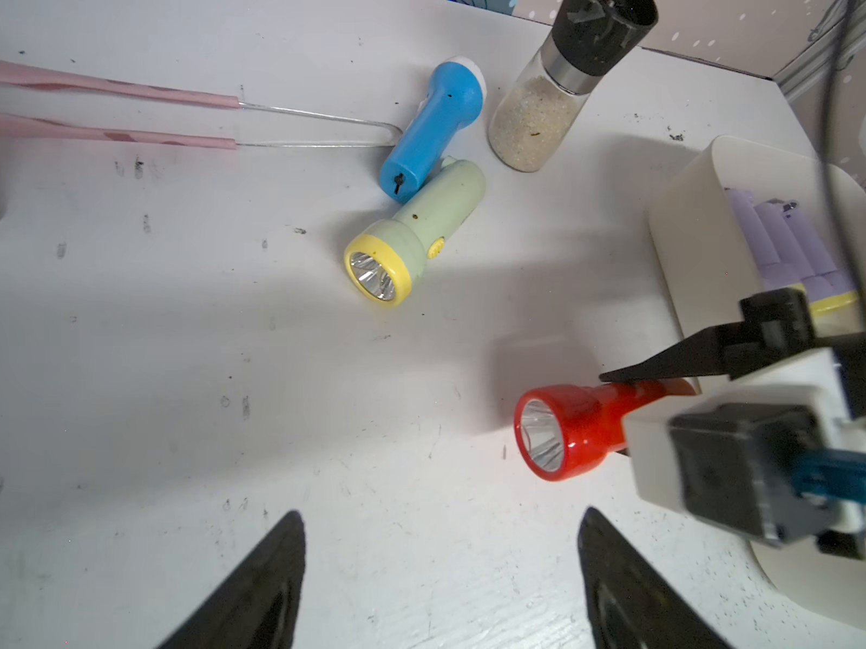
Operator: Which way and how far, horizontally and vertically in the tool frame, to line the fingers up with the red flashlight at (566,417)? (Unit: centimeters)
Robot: 6.4 centimeters to the right, 3.8 centimeters down
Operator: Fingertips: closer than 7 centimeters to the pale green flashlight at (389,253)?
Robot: Nope
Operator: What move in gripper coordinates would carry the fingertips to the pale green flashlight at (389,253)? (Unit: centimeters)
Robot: 2.8 centimeters to the left, 2.5 centimeters up, 13.8 centimeters forward
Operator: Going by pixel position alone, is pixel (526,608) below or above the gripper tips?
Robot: Below
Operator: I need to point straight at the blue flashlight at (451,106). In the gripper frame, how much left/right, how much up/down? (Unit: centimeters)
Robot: 0.9 centimeters to the right, 9.7 centimeters up
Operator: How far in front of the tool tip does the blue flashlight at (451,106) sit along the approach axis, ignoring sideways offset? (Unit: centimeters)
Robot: 24.8 centimeters
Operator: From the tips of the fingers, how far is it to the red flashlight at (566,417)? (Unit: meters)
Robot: 0.110 meters
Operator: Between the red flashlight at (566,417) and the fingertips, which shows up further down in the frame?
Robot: The fingertips
